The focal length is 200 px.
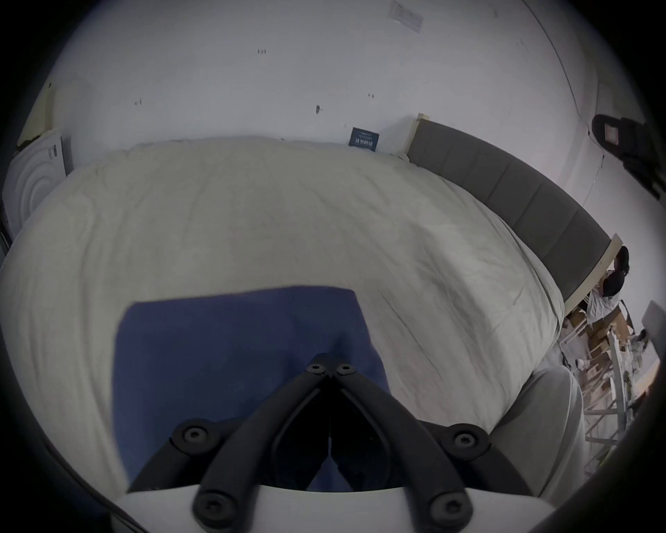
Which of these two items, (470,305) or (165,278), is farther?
(470,305)

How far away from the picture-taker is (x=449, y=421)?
0.450 ft

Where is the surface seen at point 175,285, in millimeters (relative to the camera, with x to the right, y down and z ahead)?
(-170, 19, 169)

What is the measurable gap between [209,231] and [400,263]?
0.924ft

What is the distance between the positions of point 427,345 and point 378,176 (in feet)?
1.737

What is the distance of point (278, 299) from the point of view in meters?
0.192

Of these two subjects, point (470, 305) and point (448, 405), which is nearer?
point (448, 405)

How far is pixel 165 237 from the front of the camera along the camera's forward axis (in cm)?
20.6

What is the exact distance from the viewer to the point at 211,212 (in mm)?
264

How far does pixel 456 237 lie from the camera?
41.2 cm

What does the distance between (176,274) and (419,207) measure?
521 mm

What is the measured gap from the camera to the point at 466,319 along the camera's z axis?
242 millimetres

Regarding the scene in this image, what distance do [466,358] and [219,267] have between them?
1.051 feet

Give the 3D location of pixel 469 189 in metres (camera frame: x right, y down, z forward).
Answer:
(0.582, -0.333, 0.675)

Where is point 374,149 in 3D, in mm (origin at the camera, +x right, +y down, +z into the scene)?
(255, -725, 1061)

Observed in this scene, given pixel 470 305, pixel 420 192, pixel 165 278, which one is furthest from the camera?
pixel 420 192

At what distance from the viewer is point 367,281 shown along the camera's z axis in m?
0.248

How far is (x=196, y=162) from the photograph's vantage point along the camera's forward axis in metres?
0.406

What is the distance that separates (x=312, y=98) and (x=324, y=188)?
0.771m

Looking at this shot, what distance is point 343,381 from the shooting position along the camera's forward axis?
0.076 meters

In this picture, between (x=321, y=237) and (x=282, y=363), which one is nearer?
(x=282, y=363)

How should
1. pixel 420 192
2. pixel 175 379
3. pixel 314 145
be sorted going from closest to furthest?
pixel 175 379 → pixel 420 192 → pixel 314 145

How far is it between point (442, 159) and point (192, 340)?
1105 mm
